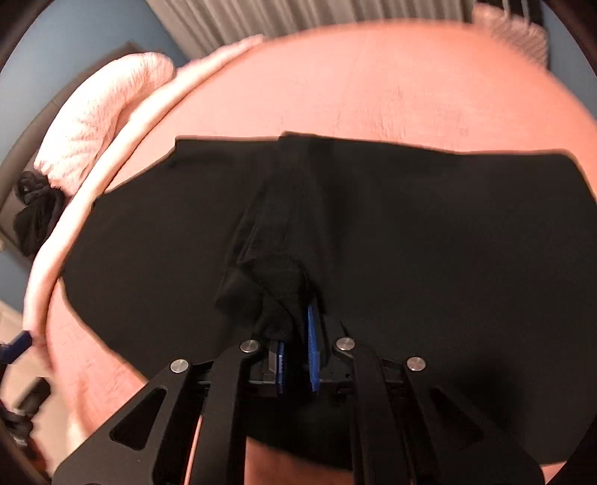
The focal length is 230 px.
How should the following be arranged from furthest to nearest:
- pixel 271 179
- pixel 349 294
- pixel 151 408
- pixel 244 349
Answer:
pixel 271 179 > pixel 349 294 > pixel 244 349 > pixel 151 408

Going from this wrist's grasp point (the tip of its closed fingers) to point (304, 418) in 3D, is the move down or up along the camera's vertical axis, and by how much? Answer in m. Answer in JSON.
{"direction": "down", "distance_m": 0.035}

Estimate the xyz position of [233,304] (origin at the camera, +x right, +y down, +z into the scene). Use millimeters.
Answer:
(-32, 27, 103)

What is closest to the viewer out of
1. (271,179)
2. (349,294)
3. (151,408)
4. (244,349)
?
(151,408)

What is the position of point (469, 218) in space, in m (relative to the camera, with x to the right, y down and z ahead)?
(0.095, -0.016, 0.105)

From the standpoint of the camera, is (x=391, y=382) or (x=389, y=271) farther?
(x=389, y=271)

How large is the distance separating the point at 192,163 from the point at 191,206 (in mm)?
67

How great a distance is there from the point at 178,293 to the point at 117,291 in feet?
0.246

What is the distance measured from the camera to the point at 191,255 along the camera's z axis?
13.9 cm

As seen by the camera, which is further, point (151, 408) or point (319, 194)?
point (319, 194)

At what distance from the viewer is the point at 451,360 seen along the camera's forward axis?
77 millimetres

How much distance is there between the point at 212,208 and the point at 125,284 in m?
0.096

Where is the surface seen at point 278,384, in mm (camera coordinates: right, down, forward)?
(-7, 42, 61)

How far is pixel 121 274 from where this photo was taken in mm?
151

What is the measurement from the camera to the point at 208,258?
13.4 centimetres

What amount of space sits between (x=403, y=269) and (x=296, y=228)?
59 millimetres

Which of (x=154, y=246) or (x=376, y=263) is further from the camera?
(x=154, y=246)

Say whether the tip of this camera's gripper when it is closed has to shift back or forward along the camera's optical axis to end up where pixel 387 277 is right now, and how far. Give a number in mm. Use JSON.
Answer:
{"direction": "back", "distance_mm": 27}

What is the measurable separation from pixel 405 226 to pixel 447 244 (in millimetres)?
25

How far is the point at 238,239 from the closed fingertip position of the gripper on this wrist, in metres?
0.056

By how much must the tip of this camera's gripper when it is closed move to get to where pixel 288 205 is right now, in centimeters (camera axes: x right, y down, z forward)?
(-0.8, -6.1, 0.5)

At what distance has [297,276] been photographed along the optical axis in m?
0.099

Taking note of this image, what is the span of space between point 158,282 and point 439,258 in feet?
0.559

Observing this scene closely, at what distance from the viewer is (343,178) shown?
0.136m

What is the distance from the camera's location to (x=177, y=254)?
0.471ft

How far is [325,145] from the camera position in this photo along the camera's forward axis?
0.527ft

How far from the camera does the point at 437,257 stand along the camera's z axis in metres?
0.100
